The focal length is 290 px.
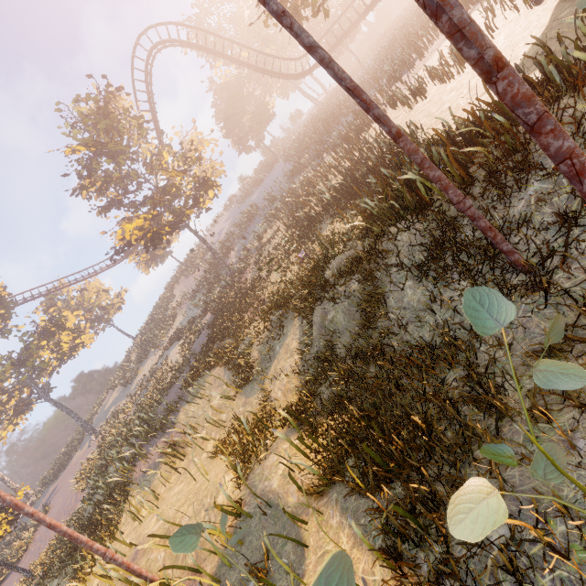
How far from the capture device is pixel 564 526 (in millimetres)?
2553

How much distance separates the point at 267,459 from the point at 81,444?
1698 inches

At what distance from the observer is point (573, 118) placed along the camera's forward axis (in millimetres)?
4477

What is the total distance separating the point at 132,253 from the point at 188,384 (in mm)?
34625

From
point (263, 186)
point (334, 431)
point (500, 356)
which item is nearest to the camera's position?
point (500, 356)

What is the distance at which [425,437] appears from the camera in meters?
4.32

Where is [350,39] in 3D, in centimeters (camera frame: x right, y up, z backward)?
(815, 3607, -4175)

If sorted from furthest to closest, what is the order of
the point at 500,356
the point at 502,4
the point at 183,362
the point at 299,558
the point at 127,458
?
1. the point at 183,362
2. the point at 127,458
3. the point at 502,4
4. the point at 299,558
5. the point at 500,356

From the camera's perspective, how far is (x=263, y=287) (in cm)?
1803

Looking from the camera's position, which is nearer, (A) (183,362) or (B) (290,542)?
(B) (290,542)

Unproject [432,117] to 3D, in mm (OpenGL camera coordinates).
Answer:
(6099, 7658, -12797)

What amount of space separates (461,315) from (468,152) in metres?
4.75

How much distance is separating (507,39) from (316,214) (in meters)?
10.7

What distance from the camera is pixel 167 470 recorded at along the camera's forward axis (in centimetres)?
1289

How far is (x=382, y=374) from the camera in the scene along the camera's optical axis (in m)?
6.05

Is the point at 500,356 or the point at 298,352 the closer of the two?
the point at 500,356

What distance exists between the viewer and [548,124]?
209 centimetres

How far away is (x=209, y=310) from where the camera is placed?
2428 centimetres

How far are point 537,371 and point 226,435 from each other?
1151 centimetres

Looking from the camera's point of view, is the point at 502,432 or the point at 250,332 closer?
the point at 502,432

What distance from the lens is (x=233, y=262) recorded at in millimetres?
30750

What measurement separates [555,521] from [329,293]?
6163 millimetres

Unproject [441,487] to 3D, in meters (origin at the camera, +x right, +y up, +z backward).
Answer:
(1.83, -2.40, -3.61)
